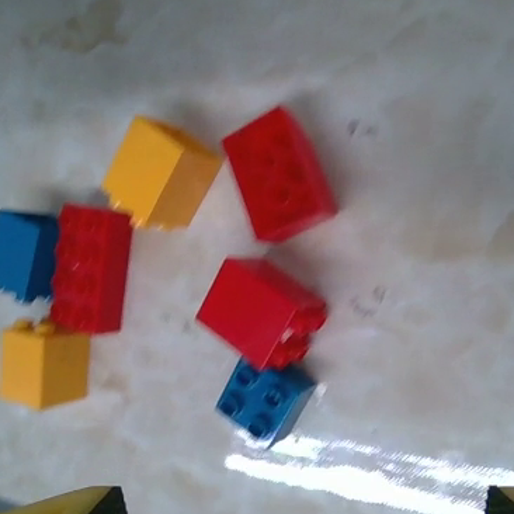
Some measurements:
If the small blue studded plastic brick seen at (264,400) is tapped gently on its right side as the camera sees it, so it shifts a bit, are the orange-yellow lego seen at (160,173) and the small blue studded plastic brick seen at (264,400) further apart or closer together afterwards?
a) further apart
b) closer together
b) closer together
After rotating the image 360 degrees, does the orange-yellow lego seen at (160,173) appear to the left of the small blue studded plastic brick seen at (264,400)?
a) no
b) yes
b) yes
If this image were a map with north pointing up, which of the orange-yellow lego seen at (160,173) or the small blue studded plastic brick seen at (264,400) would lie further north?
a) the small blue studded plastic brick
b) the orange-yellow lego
b) the orange-yellow lego
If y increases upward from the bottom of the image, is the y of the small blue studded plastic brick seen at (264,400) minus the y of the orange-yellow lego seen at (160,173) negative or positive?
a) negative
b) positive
a) negative
